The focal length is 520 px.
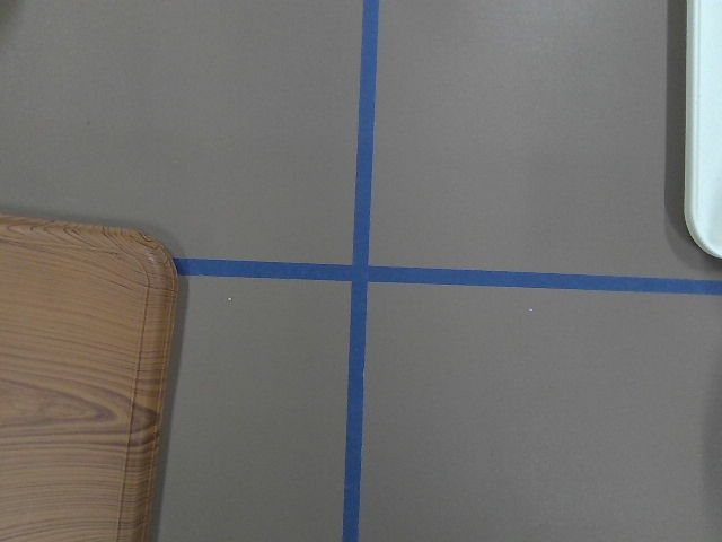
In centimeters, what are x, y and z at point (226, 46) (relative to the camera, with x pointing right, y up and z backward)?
(-8.3, 13.8, -32.0)

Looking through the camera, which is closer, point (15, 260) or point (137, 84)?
point (15, 260)

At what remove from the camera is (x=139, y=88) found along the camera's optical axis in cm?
31.1

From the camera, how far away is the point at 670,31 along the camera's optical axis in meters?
0.359

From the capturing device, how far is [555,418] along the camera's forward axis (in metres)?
0.339

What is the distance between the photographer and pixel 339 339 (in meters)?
0.322

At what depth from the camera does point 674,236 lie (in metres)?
0.356

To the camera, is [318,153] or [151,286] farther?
[318,153]

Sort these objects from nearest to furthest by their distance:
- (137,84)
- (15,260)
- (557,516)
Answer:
(15,260)
(137,84)
(557,516)

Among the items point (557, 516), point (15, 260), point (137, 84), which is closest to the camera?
point (15, 260)

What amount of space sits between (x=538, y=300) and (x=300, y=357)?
6.19 inches

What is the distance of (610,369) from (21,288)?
36.0 cm

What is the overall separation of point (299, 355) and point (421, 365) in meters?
0.076

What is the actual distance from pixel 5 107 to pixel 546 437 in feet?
1.258

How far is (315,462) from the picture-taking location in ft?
1.043

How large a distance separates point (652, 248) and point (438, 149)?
16.1 centimetres

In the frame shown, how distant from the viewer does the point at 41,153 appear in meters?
0.302

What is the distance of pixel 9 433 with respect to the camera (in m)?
0.286

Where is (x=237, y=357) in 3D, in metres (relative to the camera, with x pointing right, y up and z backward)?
(-0.074, -0.050, -0.314)

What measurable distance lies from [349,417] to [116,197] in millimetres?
190

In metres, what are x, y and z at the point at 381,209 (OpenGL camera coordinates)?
(0.013, 0.041, -0.329)

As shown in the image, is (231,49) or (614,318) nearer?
(231,49)

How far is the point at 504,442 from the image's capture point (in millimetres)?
334
